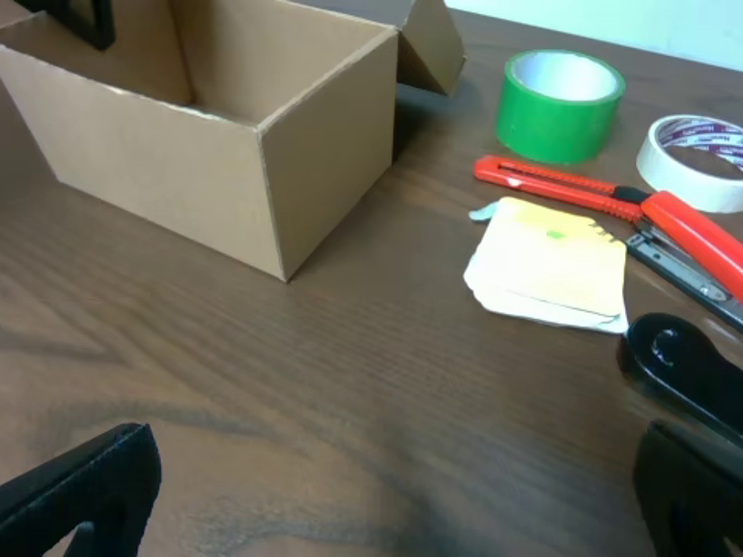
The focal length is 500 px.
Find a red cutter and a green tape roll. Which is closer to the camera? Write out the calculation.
Red cutter: at (681, 245), depth ≈ 28.2 cm
Green tape roll: at (561, 126), depth ≈ 35.6 cm
Compare the depths: 28.2 < 35.6
Closer: red cutter
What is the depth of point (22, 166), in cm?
35.7
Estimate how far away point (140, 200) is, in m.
0.31
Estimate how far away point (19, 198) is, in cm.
33.2
